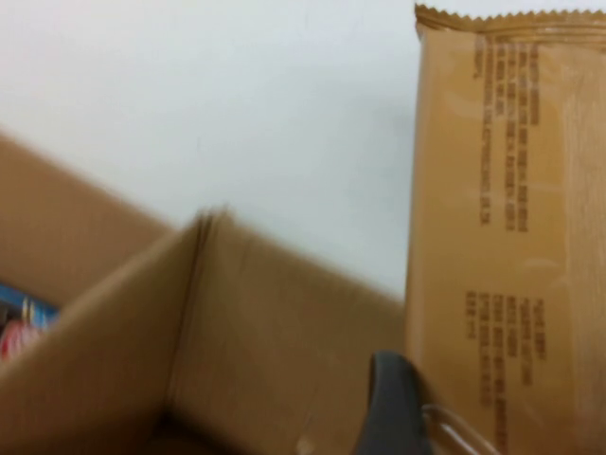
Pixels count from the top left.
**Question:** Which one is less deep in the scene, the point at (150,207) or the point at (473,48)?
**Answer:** The point at (473,48).

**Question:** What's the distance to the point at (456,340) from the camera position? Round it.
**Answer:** Around 12 centimeters.

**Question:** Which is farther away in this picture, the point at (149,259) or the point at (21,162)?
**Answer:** The point at (21,162).

